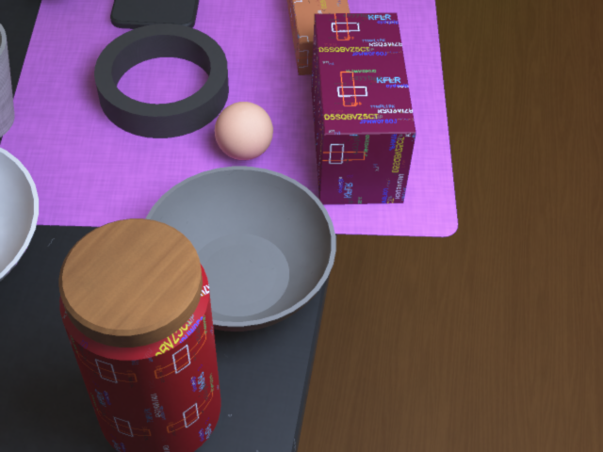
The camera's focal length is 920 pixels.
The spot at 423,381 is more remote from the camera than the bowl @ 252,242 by 66 cm.
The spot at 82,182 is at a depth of 67 cm.
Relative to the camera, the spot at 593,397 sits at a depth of 129 cm.
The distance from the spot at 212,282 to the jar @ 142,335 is 19 cm.
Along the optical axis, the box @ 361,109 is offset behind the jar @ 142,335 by 19 cm.
